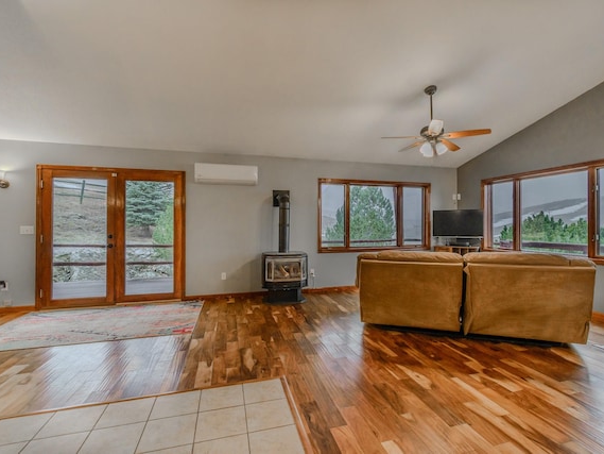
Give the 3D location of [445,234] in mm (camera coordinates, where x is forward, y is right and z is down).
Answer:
(5510, 2809, 145)

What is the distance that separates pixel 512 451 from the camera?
58.8 inches

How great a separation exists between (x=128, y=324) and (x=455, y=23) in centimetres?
488

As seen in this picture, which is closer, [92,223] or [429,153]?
[429,153]

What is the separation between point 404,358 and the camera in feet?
8.52

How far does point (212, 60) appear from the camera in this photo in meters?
3.07

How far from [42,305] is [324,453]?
4.74 metres

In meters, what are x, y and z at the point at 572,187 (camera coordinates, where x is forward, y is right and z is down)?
(4.19, 4.10, -0.59)

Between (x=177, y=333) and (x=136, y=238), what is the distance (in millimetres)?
2012

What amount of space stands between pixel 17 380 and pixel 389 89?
459 centimetres

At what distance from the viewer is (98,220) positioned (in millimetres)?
4474

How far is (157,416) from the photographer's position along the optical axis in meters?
1.86

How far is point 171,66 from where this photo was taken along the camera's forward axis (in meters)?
3.13

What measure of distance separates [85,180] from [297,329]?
12.6 ft

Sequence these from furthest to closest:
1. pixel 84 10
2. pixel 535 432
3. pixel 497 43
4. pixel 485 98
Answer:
1. pixel 485 98
2. pixel 497 43
3. pixel 84 10
4. pixel 535 432

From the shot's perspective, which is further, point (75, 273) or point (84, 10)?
point (75, 273)

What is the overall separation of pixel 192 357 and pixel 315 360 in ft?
3.73

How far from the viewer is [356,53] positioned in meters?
3.04

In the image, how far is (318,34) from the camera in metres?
2.82

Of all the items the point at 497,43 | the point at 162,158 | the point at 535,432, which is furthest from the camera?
the point at 162,158

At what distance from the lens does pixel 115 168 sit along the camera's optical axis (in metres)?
4.52

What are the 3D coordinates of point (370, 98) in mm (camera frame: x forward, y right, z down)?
(3739, 913, -1682)

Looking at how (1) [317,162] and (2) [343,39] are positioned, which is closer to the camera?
(2) [343,39]
